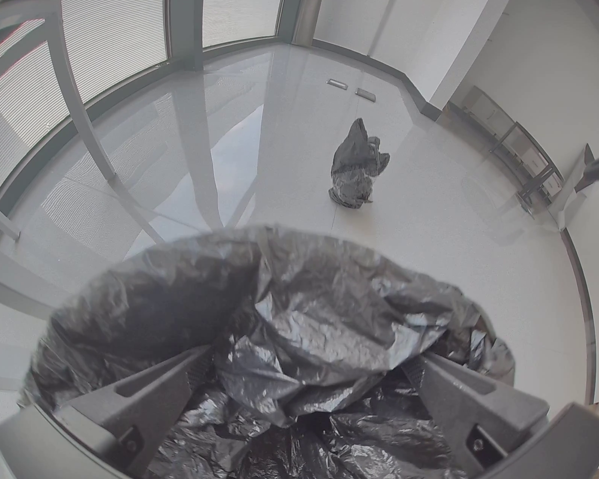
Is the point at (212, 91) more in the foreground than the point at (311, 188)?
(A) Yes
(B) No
B

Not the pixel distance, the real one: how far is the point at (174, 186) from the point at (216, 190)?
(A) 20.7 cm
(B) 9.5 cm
B

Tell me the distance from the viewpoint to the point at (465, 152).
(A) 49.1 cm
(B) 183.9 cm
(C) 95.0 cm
C

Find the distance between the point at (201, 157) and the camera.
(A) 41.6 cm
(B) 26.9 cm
A

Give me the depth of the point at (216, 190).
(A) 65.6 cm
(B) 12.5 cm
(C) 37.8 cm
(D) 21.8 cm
C

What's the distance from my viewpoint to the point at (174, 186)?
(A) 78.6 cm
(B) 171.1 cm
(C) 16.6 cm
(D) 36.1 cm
D

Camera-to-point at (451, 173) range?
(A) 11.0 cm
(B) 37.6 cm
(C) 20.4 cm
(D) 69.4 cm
D

